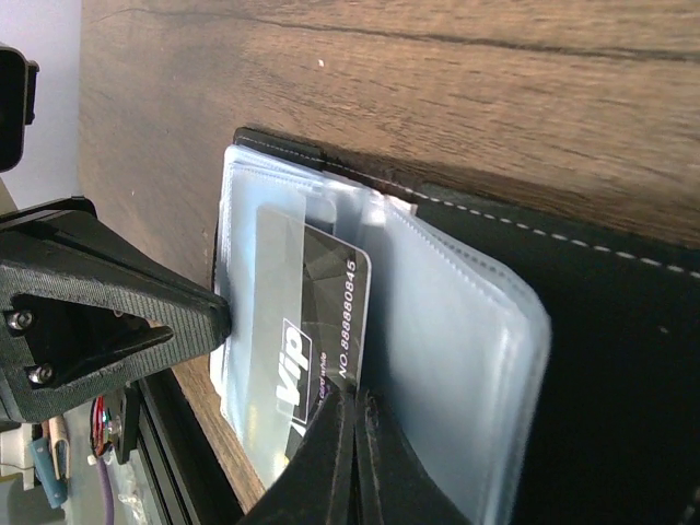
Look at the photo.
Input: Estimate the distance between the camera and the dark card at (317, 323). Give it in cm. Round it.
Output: About 10 cm.
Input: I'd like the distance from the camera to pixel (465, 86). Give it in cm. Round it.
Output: About 8 cm.
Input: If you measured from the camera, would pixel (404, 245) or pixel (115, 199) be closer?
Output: Pixel (404, 245).
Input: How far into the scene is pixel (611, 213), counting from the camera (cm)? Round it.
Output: About 6 cm.
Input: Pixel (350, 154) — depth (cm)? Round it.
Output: About 11 cm.
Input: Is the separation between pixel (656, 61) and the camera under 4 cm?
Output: Nope.
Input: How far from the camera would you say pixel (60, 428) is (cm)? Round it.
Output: About 65 cm.
